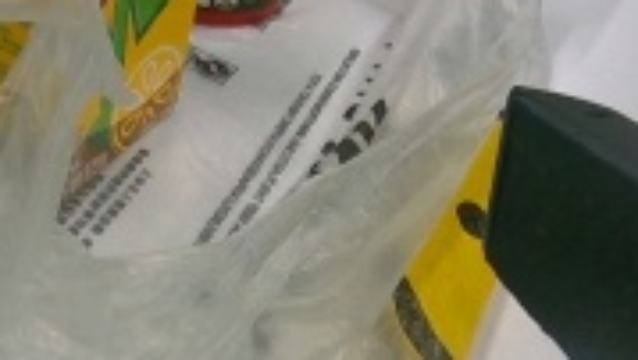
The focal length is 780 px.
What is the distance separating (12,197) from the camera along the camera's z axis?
0.420 ft

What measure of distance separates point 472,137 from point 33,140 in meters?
0.132

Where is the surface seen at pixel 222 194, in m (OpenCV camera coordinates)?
(-0.030, 0.004, 0.237)

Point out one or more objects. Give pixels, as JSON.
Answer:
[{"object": "crumpled clear plastic bag", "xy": [133, 336]}]

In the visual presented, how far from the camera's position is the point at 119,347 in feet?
0.447

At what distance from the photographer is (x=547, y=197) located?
104mm

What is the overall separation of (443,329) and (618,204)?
0.361 feet

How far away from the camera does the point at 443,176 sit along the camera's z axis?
0.214m

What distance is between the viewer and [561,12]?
372 millimetres

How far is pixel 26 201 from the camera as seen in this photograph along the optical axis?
0.428 feet

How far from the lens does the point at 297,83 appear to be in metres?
0.284

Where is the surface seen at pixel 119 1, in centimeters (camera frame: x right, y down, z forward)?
(-5.0, -4.4, 18.6)

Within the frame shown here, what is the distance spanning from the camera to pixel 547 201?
10.4cm
